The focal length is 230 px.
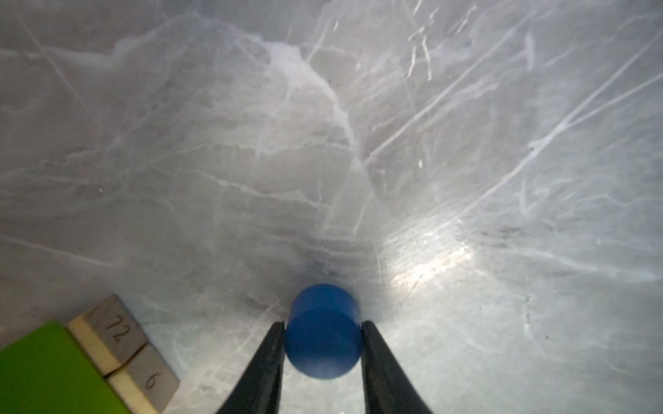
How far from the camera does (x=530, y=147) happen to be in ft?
0.281

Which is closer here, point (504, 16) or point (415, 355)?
point (504, 16)

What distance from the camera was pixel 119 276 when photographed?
4.03 inches

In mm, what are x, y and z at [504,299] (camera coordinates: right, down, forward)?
(77, 38, 98)

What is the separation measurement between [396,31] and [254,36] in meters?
0.050

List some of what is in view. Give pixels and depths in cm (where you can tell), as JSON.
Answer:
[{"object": "lime-green bar", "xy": [43, 373]}, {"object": "short blue cylinder", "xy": [323, 341], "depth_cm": 8.6}]

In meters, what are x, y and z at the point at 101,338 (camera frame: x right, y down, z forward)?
(-0.088, 0.050, 0.092)

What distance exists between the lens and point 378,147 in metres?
0.088

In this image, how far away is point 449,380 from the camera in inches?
4.19

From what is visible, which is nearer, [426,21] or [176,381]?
[426,21]

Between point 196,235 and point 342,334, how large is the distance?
0.069 metres

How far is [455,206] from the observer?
0.091m

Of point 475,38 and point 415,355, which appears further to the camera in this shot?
point 415,355

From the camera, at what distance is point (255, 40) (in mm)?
82

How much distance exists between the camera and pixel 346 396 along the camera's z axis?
0.110m

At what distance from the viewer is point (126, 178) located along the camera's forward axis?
3.69 inches

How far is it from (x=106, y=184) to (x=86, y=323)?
52mm

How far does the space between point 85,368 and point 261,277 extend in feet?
0.239
